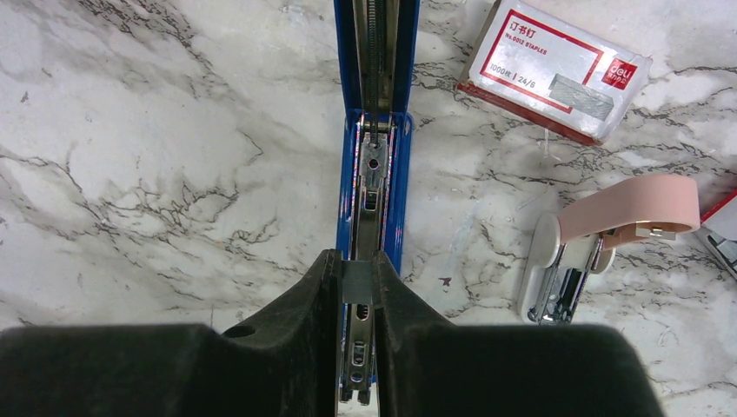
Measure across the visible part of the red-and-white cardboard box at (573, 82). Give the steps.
Real span ~ 6.8 cm
Opposite edges: (477, 40), (626, 106)
Span in the image = sqrt((626 - 477)**2 + (106 - 40)**2) = 163 px
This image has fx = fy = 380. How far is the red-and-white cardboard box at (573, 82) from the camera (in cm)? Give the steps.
Distance = focal length * real span / span in the image = 380 * 6.8 / 163 = 15.9 cm
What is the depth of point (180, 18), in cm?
17.7
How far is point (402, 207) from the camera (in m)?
0.17
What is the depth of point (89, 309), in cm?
22.7
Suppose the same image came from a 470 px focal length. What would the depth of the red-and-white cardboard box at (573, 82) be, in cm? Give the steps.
Distance = focal length * real span / span in the image = 470 * 6.8 / 163 = 19.6 cm
